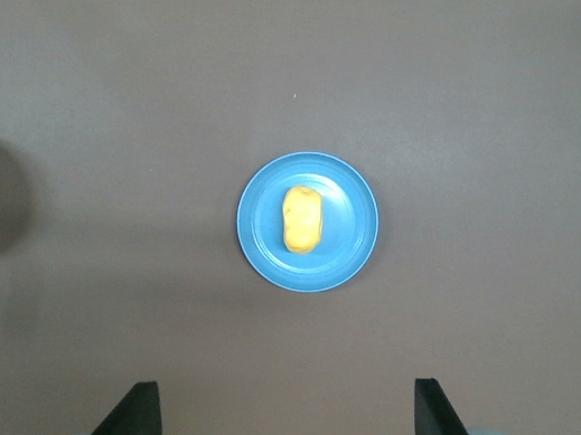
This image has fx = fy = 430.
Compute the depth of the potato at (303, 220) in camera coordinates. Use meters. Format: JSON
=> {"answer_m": 0.570}
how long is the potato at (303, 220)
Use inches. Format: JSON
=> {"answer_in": 3.6}
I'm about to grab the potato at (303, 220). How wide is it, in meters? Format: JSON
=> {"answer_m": 0.052}
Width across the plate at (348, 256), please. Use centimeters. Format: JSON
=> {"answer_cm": 19.9}
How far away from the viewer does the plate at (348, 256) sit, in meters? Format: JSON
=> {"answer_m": 0.619}
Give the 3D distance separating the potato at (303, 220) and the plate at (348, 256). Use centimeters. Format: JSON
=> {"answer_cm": 9.4}
